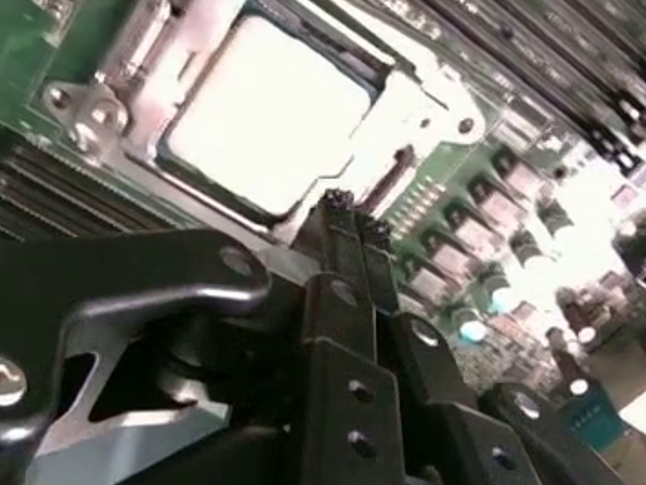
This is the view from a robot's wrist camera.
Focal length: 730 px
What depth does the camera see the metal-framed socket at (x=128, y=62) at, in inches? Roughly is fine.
Around 7 inches.
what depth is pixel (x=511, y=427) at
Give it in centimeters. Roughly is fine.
Around 10 centimeters.
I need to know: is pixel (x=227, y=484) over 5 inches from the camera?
No.
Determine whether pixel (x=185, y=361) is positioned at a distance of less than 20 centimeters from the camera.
Yes.
